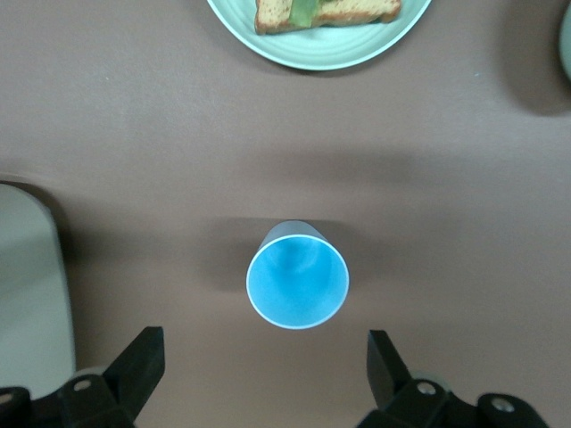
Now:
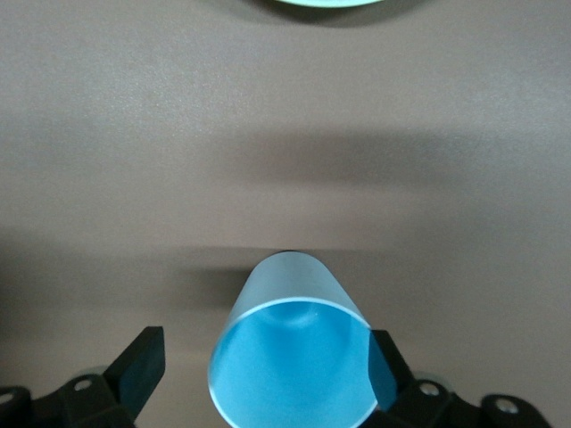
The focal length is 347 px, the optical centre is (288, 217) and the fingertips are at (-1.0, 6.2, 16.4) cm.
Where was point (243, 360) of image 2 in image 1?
[263, 283]
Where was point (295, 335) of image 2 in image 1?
[296, 277]
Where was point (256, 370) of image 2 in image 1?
[272, 292]
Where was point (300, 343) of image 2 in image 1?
[299, 281]
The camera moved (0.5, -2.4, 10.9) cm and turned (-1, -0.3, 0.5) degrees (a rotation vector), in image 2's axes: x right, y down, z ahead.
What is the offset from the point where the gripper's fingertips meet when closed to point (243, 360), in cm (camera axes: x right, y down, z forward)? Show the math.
Match in image 1: (263, 283)
Lens distortion: small
Corrected for the turn = (263, 283) rotated by (1, 0.3, -0.5) degrees = (265, 277)
Disparity in y = 277 - 360 = -83 px
Pixels from centre = 277 - 217 = 60 px
Depth = (focal length * move down - pixels from centre * move ahead) / disparity = (347 * (-2.4) - 60 * 10.9) / (-83) = (-832.8 - 654) / (-83) = -1486.8 / (-83) = 17.9 cm
Right of the camera = (x - centre x) * depth / focal length = (243 - 288) * 17.9 / 347 = -2.3 cm
Down from the camera = (y - centre y) * depth / focal length = (360 - 217) * 17.9 / 347 = 7.4 cm
Offset = (right, down, depth) - fingertips = (-2.3, 7.4, 17.9) - (-1.0, 6.2, 16.4) = (-1.3, 1.2, 1.5) cm
Would closing now pinch that exact spot? maybe
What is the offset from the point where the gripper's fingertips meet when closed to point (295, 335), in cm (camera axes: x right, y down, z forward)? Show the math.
Match in image 1: (296, 277)
Lens distortion: small
Corrected for the turn = (296, 277) rotated by (1, 0.3, -0.5) degrees = (298, 271)
Disparity in y = 271 - 335 = -64 px
Pixels from centre = 271 - 217 = 54 px
Depth = (focal length * move down - pixels from centre * move ahead) / disparity = (347 * (-2.4) - 54 * 10.9) / (-64) = (-832.8 - 588.6) / (-64) = -1421.4 / (-64) = 22.2 cm
Right of the camera = (x - centre x) * depth / focal length = (295 - 288) * 22.2 / 347 = 0.4 cm
Down from the camera = (y - centre y) * depth / focal length = (335 - 217) * 22.2 / 347 = 7.5 cm
Offset = (right, down, depth) - fingertips = (0.4, 7.5, 22.2) - (-1.0, 6.2, 16.4) = (1.4, 1.3, 5.8) cm
Would closing now pinch that exact spot? no
